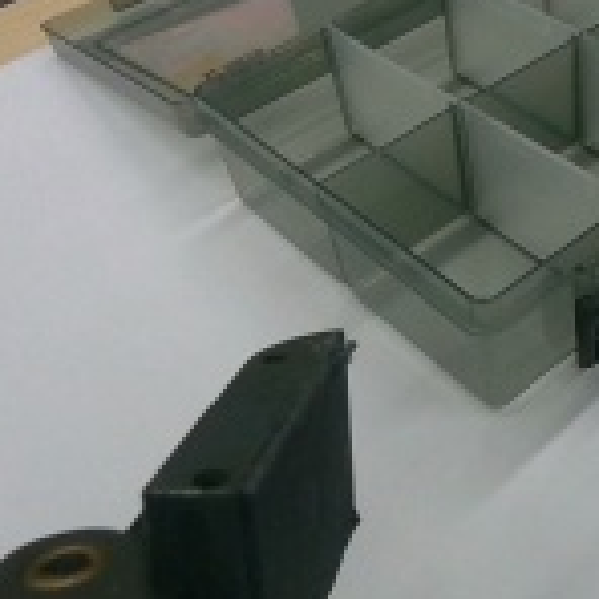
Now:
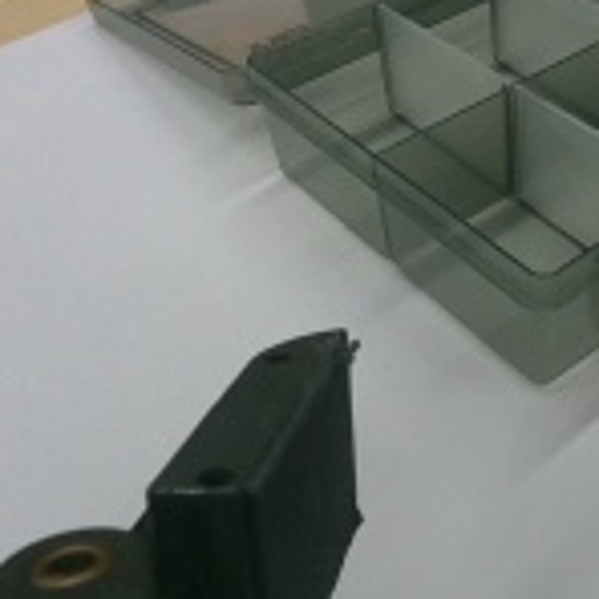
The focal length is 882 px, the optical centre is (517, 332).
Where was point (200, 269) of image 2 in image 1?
[157, 303]
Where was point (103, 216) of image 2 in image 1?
[61, 253]
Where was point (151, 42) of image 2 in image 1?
[108, 74]
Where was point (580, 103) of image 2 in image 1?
[539, 113]
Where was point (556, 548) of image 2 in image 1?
[511, 576]
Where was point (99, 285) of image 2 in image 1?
[57, 324]
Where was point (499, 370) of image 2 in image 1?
[456, 393]
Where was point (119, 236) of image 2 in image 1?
[77, 273]
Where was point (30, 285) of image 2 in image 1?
out of view
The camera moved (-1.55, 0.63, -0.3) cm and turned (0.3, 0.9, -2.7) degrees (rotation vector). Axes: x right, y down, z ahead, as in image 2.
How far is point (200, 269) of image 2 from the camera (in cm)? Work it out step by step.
In image 1: (157, 303)
Lens distortion: small
Without the rotation = (157, 303) rotated by (-0.3, -0.9, 2.7) degrees = (142, 290)
Parallax in x = 142 − 200 = -58 px
Pixels from centre = 142 − 517 = -375 px
Depth = (focal length × move right − pixels from centre × move ahead) / parallax = (882 × (-1.55) − (-375) × (-0.3)) / (-58) = (-1367.1 − 112.5) / (-58) = -1479.6 / (-58) = 25.5 cm
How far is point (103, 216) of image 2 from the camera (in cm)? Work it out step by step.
In image 1: (61, 253)
Lens distortion: small
Without the rotation = (61, 253) rotated by (-0.3, -0.9, 2.7) degrees = (48, 235)
Parallax in x = 48 − 103 = -55 px
Pixels from centre = 48 − 517 = -469 px
Depth = (focal length × move right − pixels from centre × move ahead) / parallax = (882 × (-1.55) − (-469) × (-0.3)) / (-55) = (-1367.1 − 140.7) / (-55) = -1507.8 / (-55) = 27.4 cm
